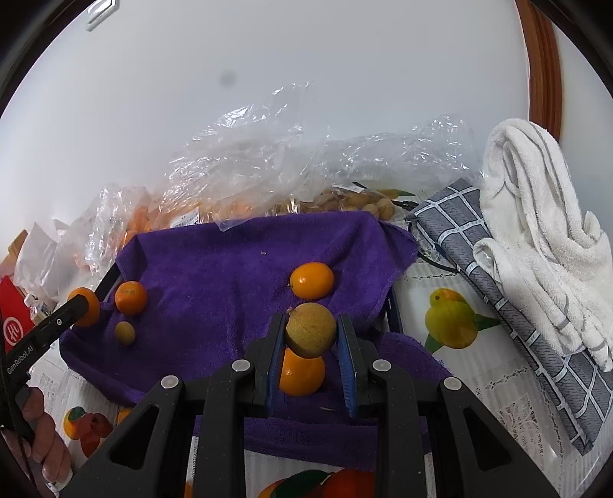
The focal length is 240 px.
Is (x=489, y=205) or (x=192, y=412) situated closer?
(x=192, y=412)

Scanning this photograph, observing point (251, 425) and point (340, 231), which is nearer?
point (251, 425)

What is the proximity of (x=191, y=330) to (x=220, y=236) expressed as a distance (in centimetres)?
11.7

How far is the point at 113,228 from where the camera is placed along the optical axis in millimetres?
268

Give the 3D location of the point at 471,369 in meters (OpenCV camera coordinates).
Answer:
(0.121, 0.082, 0.135)

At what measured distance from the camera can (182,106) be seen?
0.860ft

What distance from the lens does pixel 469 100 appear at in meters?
0.253

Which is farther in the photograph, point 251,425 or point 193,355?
point 193,355

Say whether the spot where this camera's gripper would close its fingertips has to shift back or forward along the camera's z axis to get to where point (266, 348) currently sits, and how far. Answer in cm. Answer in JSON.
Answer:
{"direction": "back", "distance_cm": 4.2}

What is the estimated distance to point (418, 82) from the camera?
0.814ft

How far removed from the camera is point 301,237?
0.810 feet

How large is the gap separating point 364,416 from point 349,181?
204mm

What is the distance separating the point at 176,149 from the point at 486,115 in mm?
525

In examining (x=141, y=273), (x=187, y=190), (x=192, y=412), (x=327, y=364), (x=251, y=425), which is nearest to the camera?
(x=192, y=412)

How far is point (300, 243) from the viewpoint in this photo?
0.810ft

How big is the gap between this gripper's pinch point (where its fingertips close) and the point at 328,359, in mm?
44

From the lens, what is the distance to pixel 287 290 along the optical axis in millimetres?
206

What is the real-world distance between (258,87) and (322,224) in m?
0.222

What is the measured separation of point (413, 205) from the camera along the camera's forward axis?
0.284m

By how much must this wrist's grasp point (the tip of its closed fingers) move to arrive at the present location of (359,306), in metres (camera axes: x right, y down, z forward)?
(0.035, -0.002, 0.046)

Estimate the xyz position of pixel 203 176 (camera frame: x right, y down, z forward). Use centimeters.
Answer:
(-14.9, -11.6, 28.6)

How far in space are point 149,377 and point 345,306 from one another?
0.183m

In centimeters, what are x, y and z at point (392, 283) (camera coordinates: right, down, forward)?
(6.0, 1.6, 16.5)

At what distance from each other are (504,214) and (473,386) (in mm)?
178

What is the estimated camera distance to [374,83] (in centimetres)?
25.7

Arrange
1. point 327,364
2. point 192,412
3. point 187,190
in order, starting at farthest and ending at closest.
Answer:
1. point 187,190
2. point 327,364
3. point 192,412

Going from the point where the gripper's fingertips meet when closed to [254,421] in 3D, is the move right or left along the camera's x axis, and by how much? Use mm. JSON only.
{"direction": "left", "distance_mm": 31}
